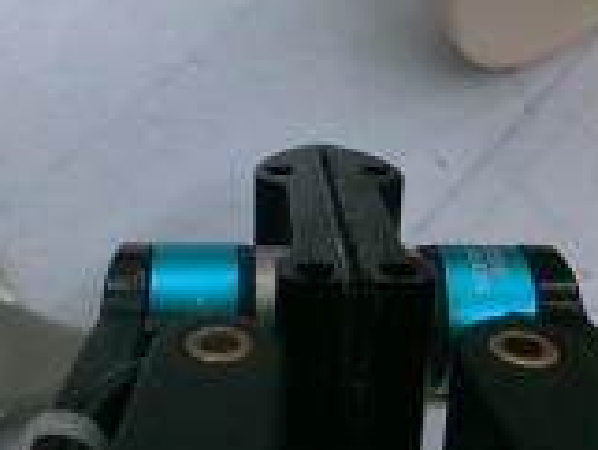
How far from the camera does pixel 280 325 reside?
0.079 m

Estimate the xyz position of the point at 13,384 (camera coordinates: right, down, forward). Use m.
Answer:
(-0.035, 0.020, 0.098)

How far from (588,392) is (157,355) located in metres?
0.036

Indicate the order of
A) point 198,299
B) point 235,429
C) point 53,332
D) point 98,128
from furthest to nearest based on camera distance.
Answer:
1. point 98,128
2. point 53,332
3. point 198,299
4. point 235,429

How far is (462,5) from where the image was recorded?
131 mm

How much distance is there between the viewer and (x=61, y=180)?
132 mm

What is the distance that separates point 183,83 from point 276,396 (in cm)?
8.8

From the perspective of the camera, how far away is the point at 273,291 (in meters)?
0.082

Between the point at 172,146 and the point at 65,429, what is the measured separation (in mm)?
78

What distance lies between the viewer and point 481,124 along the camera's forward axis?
0.153m

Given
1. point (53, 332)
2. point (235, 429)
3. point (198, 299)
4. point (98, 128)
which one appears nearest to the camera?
point (235, 429)

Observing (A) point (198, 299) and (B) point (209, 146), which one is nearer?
(A) point (198, 299)

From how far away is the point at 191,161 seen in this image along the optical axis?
13.8cm

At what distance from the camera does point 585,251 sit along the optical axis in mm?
149

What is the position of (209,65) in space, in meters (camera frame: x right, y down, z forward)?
(-0.016, -0.029, 0.145)

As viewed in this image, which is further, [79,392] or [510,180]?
[510,180]

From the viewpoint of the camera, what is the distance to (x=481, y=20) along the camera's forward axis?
138mm

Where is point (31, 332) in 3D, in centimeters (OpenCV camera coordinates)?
(-3.4, 1.4, 10.2)

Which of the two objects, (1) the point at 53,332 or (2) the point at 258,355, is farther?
(1) the point at 53,332

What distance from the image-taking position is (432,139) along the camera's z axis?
0.150 meters

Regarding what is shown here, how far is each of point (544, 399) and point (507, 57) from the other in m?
0.096

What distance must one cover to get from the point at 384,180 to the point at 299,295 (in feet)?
0.077
